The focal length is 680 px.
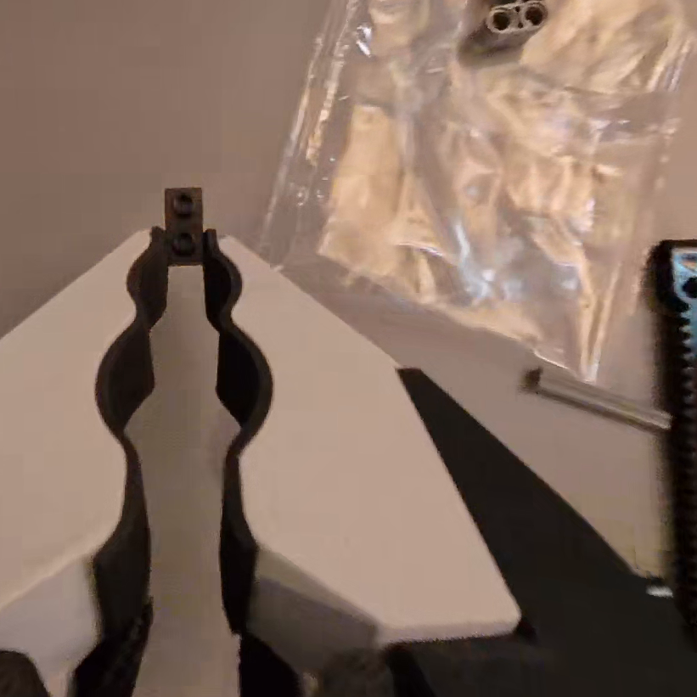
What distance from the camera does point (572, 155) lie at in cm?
18.5

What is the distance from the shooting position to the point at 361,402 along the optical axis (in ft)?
0.303

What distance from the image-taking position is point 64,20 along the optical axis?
0.167 meters

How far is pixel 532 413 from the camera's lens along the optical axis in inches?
7.22

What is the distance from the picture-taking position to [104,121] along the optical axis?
6.62 inches

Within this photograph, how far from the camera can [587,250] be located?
0.185 m

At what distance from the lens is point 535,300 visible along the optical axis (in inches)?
7.20

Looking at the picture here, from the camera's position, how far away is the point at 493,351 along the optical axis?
182mm

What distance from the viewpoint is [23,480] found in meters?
0.072
